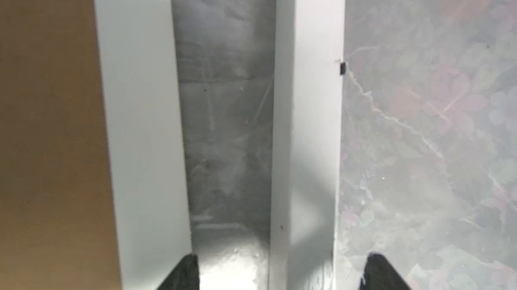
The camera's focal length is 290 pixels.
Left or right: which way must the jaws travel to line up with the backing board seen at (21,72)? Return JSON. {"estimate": "left"}
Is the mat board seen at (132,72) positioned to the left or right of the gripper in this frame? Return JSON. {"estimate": "left"}
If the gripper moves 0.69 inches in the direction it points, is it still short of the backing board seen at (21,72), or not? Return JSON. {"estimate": true}
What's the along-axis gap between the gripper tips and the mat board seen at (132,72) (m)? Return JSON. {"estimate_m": 0.04}
